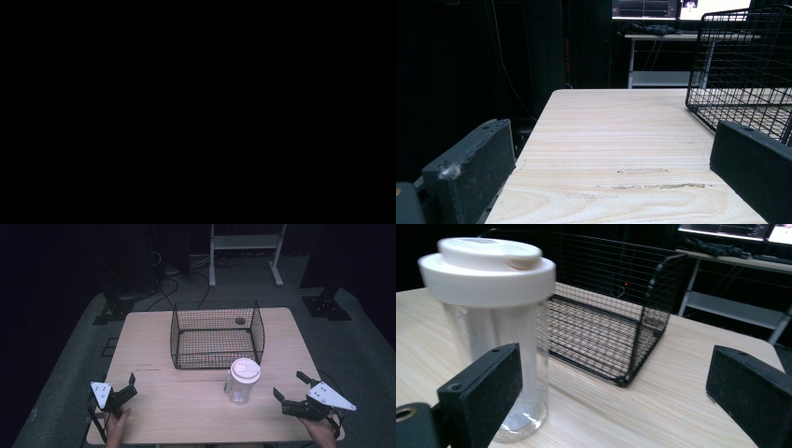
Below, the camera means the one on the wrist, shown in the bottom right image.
**How far is pixel (491, 260) from me, looking through this camera? Roughly is fine. Tell me briefly.**
Somewhere near 117 millimeters.

**Would you say the jar near (512, 326) sits under 60 millimeters away from the camera?**
No.

**Using depth, how far is the jar near (512, 326) from pixel (690, 271)? Roughly is fine. Answer in a sentence.**
I'd say 1982 millimeters.

**Hey, which is nearer the camera, pixel (432, 380) or pixel (760, 282)? Answer in a sentence.**
Pixel (432, 380) is nearer the lens.

